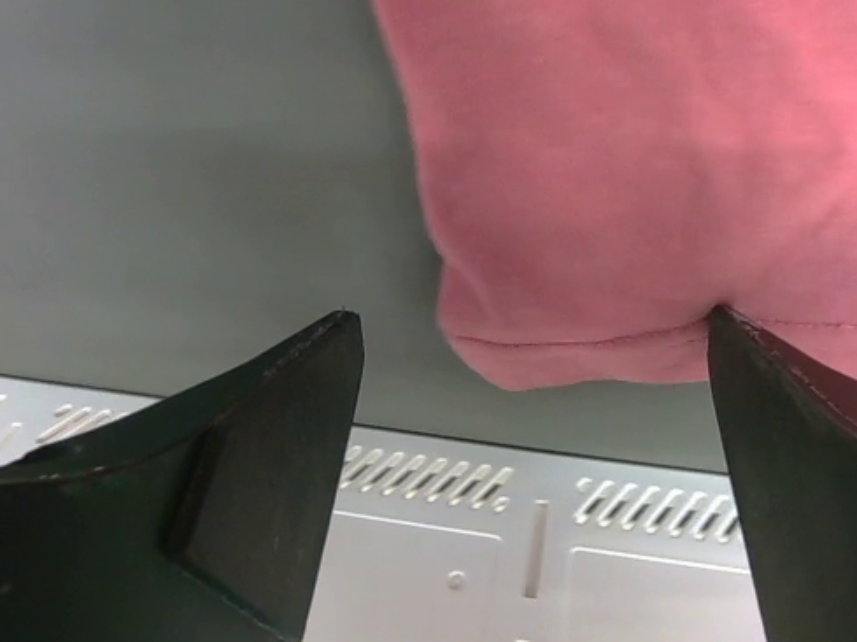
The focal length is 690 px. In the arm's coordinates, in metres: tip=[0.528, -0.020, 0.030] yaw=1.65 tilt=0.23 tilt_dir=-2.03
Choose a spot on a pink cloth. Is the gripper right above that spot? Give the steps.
Pink cloth: pixel (747, 64)
Spot straight below the gripper: (538, 307)
Gap right in the image ≈ 0.033 m
Gap up in the image ≈ 0.063 m
Image right, in the arm's axes = (cos(yaw), sin(yaw)) = (cos(1.65), sin(1.65)) = (-0.079, 0.997)
Image up, in the arm's axes = (-sin(yaw), cos(yaw)) = (-0.997, -0.079)
Move = gap right × image right + gap up × image up = 0.033 × (-0.079, 0.997) + 0.063 × (-0.997, -0.079) = (-0.065, 0.028) m
New position = tip + move = (0.528, -0.020) + (-0.065, 0.028) = (0.463, 0.008) m
Distance to move = √((-0.065)² + 0.028²) = 0.071 m
Lined up (within 0.02 m)? 0.071 ≥ 0.02, so no
